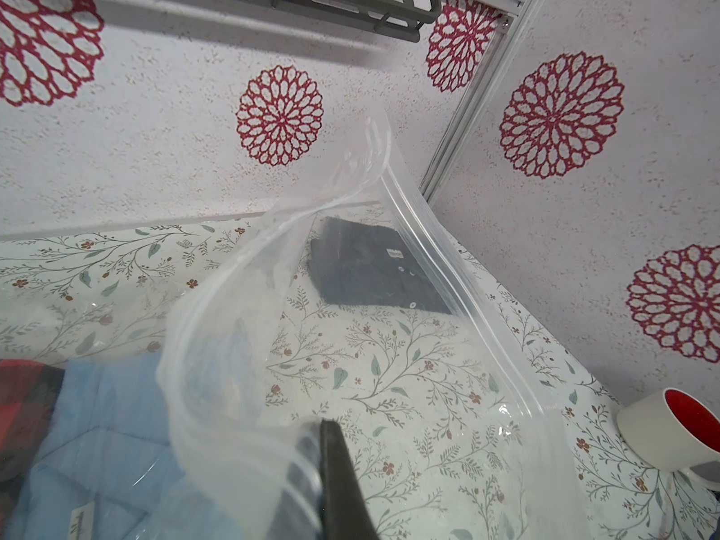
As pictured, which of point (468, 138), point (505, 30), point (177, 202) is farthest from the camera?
point (468, 138)

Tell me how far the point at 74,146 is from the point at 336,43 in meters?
0.420

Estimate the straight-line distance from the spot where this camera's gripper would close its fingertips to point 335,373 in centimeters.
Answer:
33.0

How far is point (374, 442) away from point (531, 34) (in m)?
0.776

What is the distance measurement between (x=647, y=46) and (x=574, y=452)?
59.9cm

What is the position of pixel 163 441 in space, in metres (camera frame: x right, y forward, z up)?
(-0.209, 0.299, -0.170)

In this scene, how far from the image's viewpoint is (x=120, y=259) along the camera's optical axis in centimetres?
42.0

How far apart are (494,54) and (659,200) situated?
0.411 m

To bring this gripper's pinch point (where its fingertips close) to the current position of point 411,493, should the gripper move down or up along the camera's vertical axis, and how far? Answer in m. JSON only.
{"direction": "down", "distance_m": 0.185}

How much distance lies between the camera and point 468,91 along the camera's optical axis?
732mm

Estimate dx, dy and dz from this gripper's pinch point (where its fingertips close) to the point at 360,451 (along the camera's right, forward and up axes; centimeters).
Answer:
(0.9, 26.3, -15.0)

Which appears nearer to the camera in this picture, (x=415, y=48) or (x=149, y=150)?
(x=149, y=150)

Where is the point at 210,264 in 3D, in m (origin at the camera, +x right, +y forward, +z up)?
(-0.245, 0.467, 0.008)

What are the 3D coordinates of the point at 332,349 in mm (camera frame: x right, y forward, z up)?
(-43, 438, -108)

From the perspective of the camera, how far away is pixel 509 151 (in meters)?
0.722

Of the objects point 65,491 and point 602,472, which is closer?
point 65,491

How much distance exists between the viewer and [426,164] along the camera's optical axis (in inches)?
32.34

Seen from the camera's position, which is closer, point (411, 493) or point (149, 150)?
point (411, 493)

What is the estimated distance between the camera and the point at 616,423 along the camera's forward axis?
53.6 cm

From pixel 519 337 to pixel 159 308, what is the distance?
607mm

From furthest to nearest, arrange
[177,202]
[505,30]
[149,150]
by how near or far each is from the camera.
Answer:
[505,30]
[177,202]
[149,150]

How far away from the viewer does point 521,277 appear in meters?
0.748

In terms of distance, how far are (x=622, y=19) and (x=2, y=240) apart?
1.026 metres

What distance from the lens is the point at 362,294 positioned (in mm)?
524

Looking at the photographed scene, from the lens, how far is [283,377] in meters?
0.386

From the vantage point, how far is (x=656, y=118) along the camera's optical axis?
0.540m

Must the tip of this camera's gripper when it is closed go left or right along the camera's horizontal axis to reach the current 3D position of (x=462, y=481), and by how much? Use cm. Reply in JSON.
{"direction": "right", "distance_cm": 13.0}
